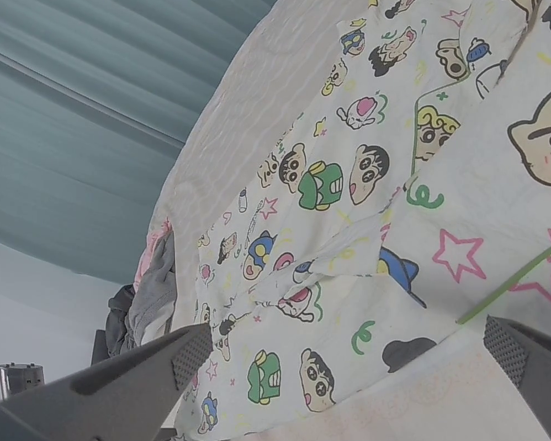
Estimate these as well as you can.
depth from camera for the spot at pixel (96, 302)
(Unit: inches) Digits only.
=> 94.0
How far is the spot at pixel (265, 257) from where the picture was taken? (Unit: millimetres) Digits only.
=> 328
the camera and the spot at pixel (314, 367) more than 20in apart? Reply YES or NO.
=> NO.
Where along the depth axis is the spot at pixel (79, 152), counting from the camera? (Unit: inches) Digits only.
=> 66.1
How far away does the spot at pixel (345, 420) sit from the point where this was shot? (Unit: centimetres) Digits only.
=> 17.1
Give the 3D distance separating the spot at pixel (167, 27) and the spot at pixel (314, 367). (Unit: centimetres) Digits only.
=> 166.2
